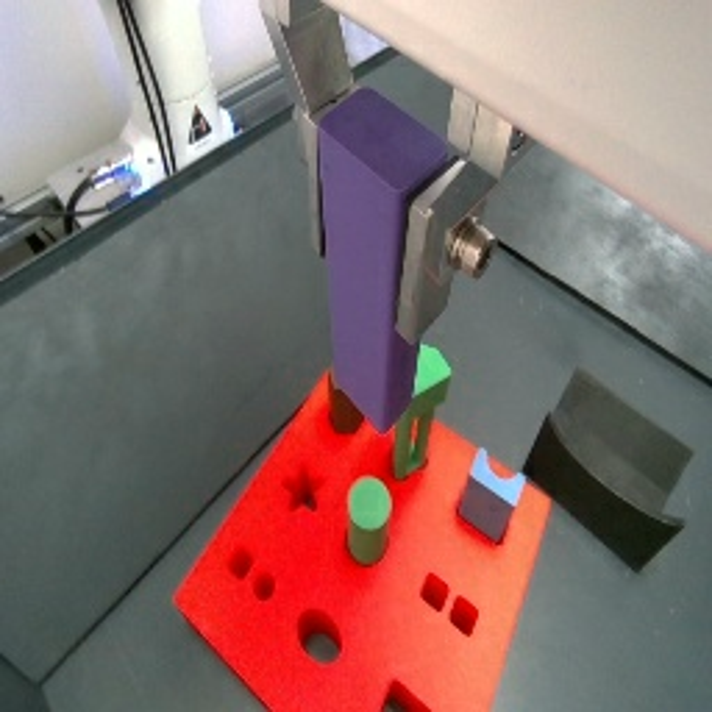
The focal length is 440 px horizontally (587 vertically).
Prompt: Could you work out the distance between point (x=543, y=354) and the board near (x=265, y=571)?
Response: 14.9 inches.

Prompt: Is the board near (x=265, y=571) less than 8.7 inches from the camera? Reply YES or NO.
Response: NO.

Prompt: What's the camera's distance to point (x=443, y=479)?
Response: 15.5 inches.

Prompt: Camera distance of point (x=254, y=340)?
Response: 18.1 inches.

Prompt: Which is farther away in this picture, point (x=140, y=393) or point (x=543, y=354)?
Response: Point (x=543, y=354).

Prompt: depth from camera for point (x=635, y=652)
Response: 14.5 inches.

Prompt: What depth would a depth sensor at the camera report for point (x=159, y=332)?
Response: 16.0 inches.

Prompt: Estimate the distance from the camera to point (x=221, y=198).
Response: 17.3 inches.

